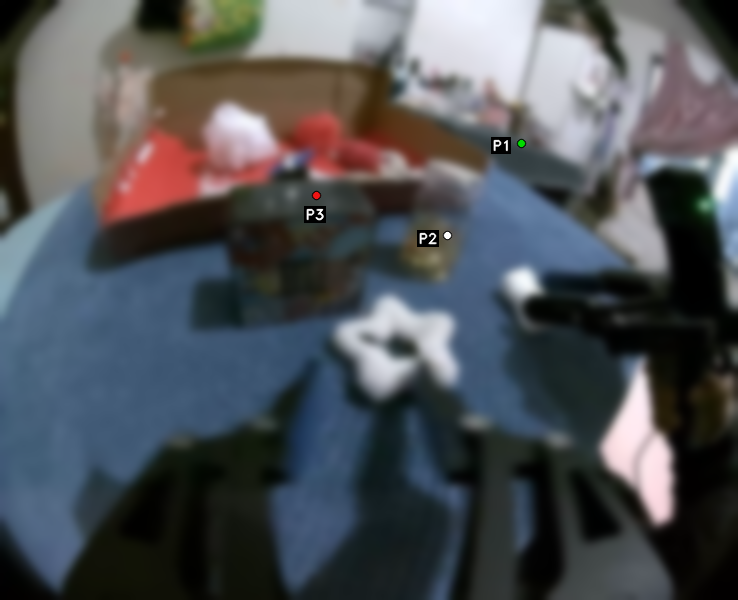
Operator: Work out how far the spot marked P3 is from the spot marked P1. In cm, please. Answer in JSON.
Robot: {"estimate_cm": 127.2}
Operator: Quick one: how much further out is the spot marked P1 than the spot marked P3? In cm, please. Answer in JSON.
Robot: {"estimate_cm": 86.1}
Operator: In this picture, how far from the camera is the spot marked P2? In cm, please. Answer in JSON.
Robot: {"estimate_cm": 17.3}
